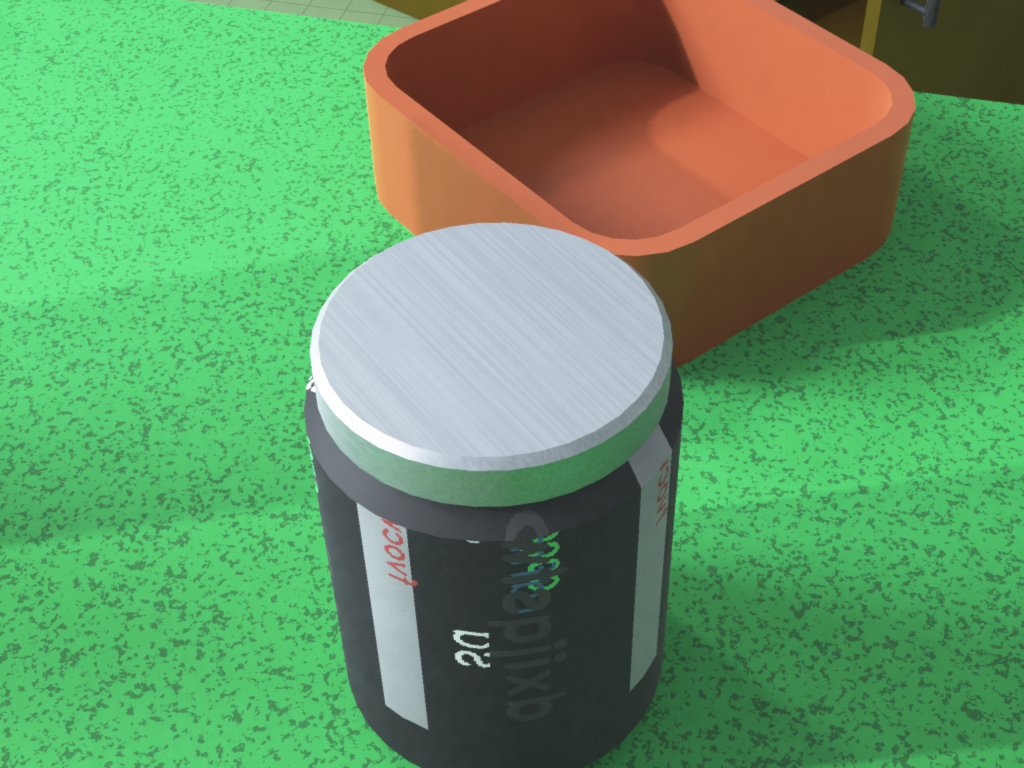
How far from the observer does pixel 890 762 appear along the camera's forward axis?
1.285 feet

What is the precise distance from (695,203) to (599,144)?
0.05 meters

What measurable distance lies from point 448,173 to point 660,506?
20.2 cm

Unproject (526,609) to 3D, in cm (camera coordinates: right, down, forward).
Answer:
(0.3, 5.0, 33.2)

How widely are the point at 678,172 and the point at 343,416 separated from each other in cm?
28.6

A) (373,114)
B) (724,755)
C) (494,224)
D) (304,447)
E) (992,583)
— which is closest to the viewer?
(494,224)

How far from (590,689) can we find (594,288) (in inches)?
3.84

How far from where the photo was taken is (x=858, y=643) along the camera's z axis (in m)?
0.42

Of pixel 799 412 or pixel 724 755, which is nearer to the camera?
pixel 724 755

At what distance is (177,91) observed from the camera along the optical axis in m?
0.62

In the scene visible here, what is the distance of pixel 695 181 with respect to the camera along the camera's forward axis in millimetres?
565

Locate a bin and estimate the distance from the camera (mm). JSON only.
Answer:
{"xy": [648, 142], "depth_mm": 584}

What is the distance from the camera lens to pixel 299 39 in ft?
2.13

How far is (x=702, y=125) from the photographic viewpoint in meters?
0.59

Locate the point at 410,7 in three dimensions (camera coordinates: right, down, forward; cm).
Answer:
(-12.1, -44.8, 179.6)

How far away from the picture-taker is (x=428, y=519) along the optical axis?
1.038 ft

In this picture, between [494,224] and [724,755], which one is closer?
[494,224]

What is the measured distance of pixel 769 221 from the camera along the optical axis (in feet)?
1.58
